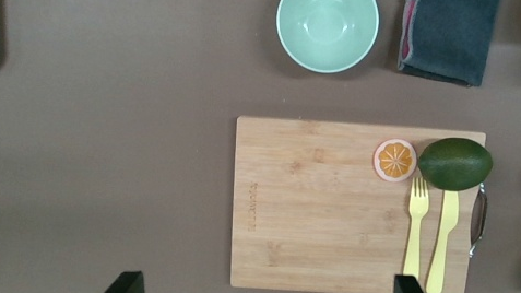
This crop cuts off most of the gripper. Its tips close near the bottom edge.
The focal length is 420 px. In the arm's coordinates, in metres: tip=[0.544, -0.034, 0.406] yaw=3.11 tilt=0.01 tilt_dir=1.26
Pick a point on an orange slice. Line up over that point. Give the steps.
Orange slice: at (393, 156)
Spot straight below the gripper: (290, 138)
Offset right in the picture ≈ 0.137 m
Offset up in the picture ≈ -0.025 m
Picture right, in the arm's axes = (cos(yaw), sin(yaw)) = (cos(3.11), sin(3.11)) = (-1.000, 0.032)
Picture up, in the arm's axes = (-sin(yaw), cos(yaw)) = (-0.032, -1.000)
Move = offset right × picture right + offset up × picture up = 0.137 × (-1.000, 0.032) + (-0.025) × (-0.032, -1.000) = (-0.136, 0.029) m
Target = tip + move = (0.544, -0.034) + (-0.136, 0.029) = (0.408, -0.005) m
Distance to move = √((-0.136)² + 0.029²) = 0.139 m
Lined up already (within 0.02 m)? 0.139 ≥ 0.02, so no
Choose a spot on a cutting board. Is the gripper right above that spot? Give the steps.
Cutting board: at (321, 226)
Spot straight below the gripper: (290, 138)
Offset right in the picture ≈ 0.042 m
Offset up in the picture ≈ -0.124 m
Picture right, in the arm's axes = (cos(yaw), sin(yaw)) = (cos(3.11), sin(3.11)) = (-1.000, 0.032)
Picture up, in the arm's axes = (-sin(yaw), cos(yaw)) = (-0.032, -1.000)
Move = offset right × picture right + offset up × picture up = 0.042 × (-1.000, 0.032) + (-0.124) × (-0.032, -1.000) = (-0.038, 0.125) m
Target = tip + move = (0.544, -0.034) + (-0.038, 0.125) = (0.506, 0.091) m
Distance to move = √((-0.038)² + 0.125²) = 0.131 m
Lined up (within 0.02 m)? 0.131 ≥ 0.02, so no
